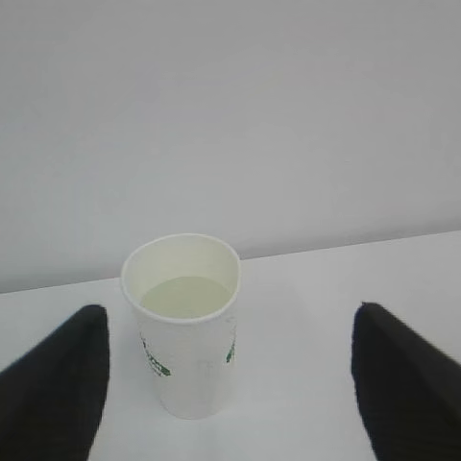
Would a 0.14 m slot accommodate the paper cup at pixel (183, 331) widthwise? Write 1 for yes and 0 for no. 1
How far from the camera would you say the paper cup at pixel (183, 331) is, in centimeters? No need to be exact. 28
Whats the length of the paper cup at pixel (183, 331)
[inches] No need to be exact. 5
